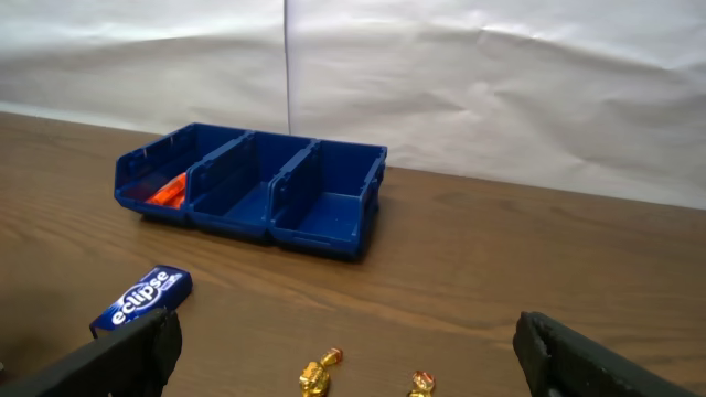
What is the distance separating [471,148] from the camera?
1.915 ft

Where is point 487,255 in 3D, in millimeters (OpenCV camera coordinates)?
(158, 62, 418)

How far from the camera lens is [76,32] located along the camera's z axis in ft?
2.151

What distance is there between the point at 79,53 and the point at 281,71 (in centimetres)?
41.9

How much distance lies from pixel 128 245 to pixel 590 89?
63.7cm

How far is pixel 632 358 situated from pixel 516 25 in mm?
423

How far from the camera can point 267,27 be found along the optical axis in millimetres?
550

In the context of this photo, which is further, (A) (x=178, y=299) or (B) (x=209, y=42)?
(B) (x=209, y=42)

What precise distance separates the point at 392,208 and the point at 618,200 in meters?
0.363

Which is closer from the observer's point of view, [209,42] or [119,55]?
[209,42]

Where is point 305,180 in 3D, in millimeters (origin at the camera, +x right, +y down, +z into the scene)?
(-56, -26, 439)

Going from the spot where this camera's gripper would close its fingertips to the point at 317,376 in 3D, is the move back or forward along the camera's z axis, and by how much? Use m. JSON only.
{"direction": "forward", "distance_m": 0.166}

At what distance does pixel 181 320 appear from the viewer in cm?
31.3

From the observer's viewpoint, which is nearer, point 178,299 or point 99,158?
point 178,299

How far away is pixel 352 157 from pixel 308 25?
21.7 centimetres

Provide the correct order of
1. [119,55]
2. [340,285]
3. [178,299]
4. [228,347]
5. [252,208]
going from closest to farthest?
1. [228,347]
2. [178,299]
3. [340,285]
4. [252,208]
5. [119,55]

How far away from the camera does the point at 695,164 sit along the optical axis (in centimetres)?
52.9

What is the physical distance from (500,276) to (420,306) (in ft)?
0.344

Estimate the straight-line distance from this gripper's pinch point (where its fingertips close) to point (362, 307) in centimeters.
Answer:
24.8

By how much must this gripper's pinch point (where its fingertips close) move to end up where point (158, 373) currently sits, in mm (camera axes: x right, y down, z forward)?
(-46, 10, -15)

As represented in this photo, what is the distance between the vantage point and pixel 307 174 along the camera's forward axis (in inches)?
17.50

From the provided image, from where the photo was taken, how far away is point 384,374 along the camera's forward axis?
0.277 meters

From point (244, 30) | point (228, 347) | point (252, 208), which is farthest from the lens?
point (244, 30)

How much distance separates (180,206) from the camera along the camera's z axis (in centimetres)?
40.1

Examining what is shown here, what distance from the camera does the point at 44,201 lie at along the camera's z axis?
47.6 centimetres

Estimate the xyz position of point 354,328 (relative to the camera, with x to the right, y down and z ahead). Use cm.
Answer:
(0.3, 11.0, 31.5)

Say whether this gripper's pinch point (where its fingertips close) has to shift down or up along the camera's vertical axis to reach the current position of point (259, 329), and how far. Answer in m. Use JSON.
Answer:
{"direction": "down", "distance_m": 0.079}
